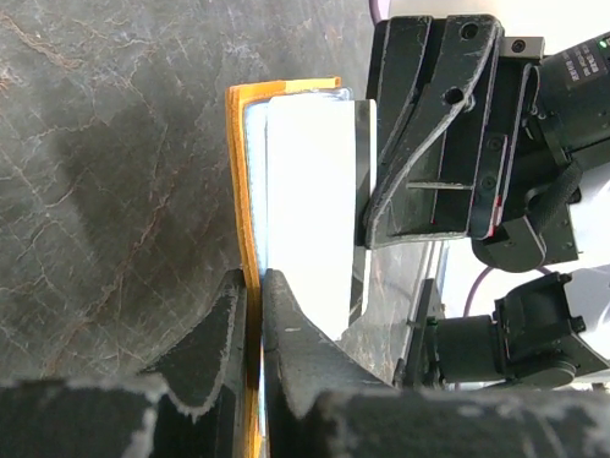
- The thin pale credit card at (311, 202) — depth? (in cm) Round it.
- It's 16 cm away.
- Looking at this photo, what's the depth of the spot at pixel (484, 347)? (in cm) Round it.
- About 50 cm.
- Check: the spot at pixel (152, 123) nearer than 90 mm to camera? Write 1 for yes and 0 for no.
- 0
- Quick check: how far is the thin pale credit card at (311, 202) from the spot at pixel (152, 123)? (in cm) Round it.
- I get 8 cm.
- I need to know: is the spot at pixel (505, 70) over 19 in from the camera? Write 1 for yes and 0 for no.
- 0
